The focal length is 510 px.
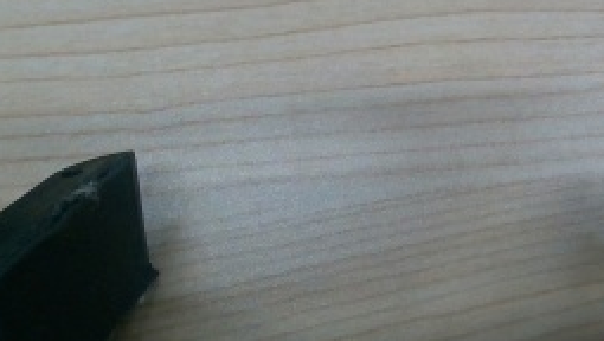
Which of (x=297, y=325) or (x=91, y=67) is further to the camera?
(x=91, y=67)

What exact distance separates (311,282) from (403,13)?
6.6 centimetres

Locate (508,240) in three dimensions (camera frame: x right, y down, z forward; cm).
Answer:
(4.0, 1.3, 9.6)

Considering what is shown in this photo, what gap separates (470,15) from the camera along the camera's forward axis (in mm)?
117

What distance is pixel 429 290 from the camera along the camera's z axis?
0.09m

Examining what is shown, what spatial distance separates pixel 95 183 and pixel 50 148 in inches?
1.89

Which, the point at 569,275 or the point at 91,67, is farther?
the point at 91,67

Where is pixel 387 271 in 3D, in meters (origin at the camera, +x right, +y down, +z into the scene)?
(0.016, 0.019, 0.095)

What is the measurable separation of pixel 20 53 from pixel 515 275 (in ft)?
0.39

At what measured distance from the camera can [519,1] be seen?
0.12m

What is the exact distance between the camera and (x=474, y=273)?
0.09 meters

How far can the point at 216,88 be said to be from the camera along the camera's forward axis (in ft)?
0.37

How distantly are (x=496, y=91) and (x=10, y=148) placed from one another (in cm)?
10.4

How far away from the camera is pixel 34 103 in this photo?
116 millimetres

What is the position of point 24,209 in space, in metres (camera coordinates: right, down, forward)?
(-0.034, 0.005, 0.067)

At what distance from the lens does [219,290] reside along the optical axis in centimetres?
9.7

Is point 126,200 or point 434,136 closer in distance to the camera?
point 126,200

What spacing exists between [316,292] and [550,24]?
0.267ft

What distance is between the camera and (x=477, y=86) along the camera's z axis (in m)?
0.11

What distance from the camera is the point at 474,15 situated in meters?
0.12

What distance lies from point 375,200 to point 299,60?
37mm
